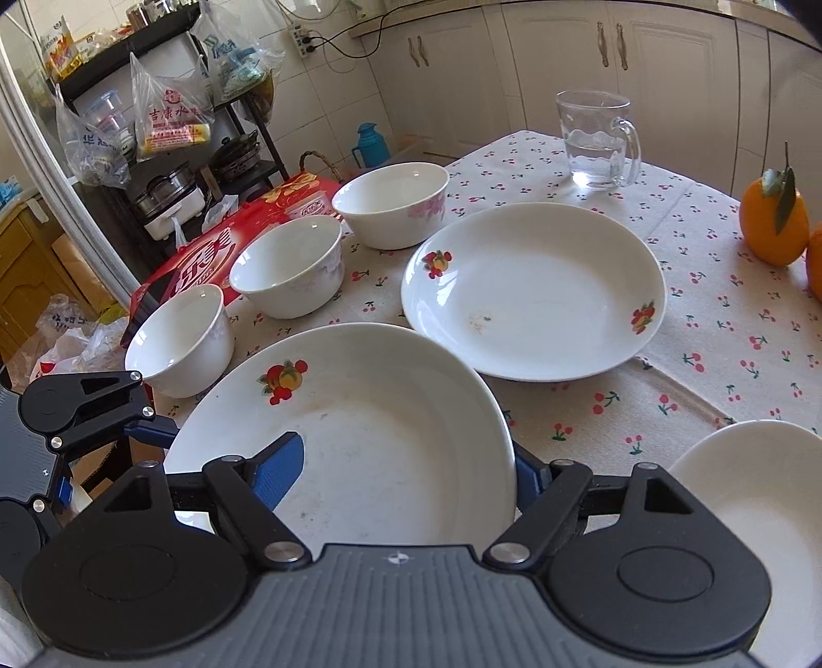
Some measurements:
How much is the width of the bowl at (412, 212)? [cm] about 9.0 cm
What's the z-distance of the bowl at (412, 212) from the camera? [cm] about 30.6 cm
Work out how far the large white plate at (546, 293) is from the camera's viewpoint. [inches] about 10.7 in
